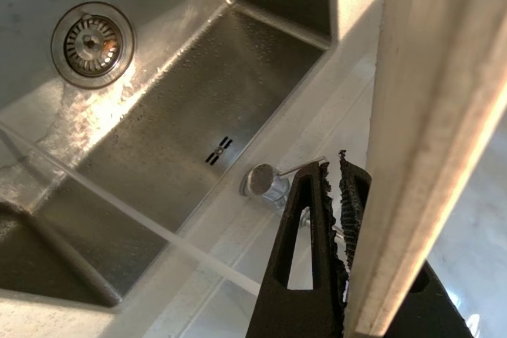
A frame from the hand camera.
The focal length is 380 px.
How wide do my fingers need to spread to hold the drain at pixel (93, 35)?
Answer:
Maybe 10.6cm.
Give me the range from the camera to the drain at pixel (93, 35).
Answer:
Approximately 46.3cm.
